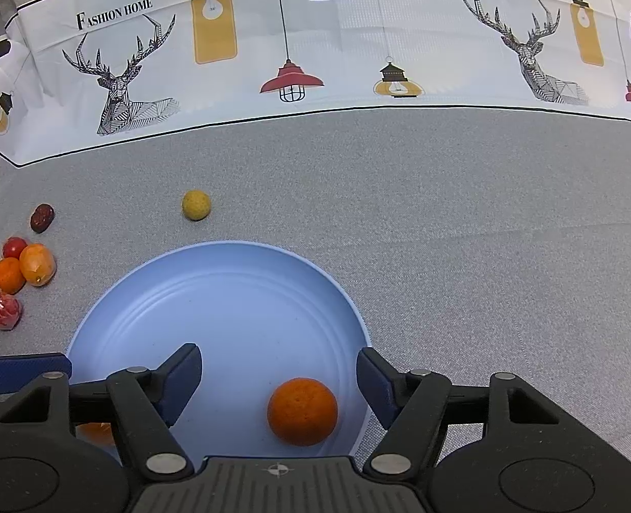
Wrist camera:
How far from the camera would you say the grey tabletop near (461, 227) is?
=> roughly 30.8 centimetres
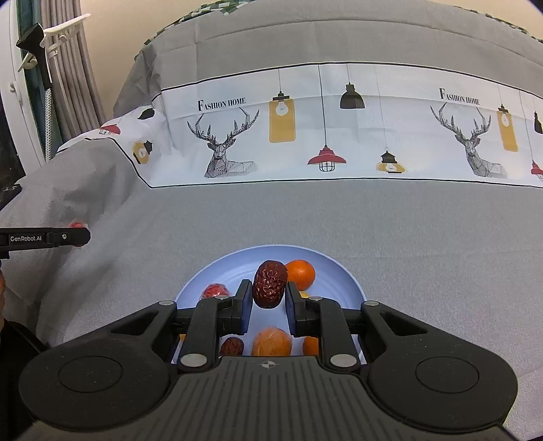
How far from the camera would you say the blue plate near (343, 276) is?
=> roughly 26.1 centimetres
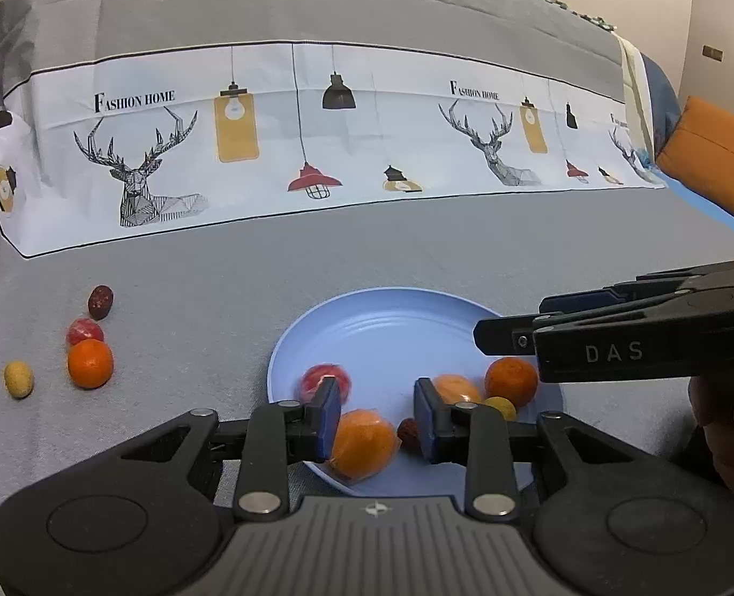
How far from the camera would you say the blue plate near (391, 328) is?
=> roughly 32.3 centimetres
